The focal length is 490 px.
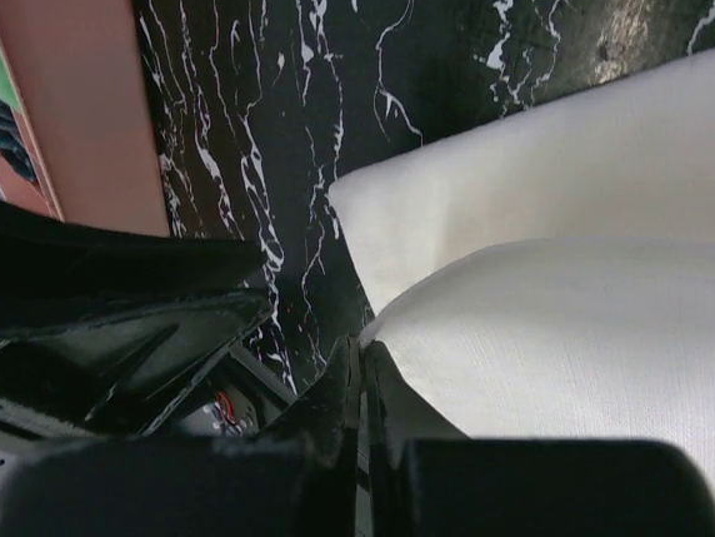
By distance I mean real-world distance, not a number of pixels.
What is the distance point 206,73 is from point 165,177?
13.8 cm

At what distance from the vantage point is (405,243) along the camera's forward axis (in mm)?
199

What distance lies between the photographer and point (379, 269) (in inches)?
8.42

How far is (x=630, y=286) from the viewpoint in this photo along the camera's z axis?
0.142 metres

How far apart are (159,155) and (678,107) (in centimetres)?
36.7

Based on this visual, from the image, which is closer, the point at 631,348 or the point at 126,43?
the point at 631,348

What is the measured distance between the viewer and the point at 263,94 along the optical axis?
0.260 m

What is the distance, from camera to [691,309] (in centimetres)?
13.2

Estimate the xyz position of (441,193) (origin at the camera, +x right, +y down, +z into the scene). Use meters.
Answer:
(0.031, -0.027, 0.179)

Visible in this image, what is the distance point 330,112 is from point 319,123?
11 mm

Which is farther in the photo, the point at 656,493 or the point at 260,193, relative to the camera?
the point at 260,193

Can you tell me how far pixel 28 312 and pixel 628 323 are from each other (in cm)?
18.8

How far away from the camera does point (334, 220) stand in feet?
0.855

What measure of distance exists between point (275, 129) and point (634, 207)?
18.6 centimetres

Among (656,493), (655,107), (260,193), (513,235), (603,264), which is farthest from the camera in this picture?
(260,193)

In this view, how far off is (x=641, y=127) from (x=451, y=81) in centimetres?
6.8

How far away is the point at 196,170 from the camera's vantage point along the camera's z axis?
35.7 centimetres

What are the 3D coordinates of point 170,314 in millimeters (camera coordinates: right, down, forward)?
(-67, 17, 178)

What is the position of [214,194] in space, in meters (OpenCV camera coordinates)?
(-0.102, -0.052, 0.353)

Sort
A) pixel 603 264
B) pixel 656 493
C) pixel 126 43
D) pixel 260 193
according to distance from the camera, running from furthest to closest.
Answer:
pixel 126 43, pixel 260 193, pixel 603 264, pixel 656 493

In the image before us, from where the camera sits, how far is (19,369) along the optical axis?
16.8 cm

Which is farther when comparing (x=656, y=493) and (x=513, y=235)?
(x=513, y=235)

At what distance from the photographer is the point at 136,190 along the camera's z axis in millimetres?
395
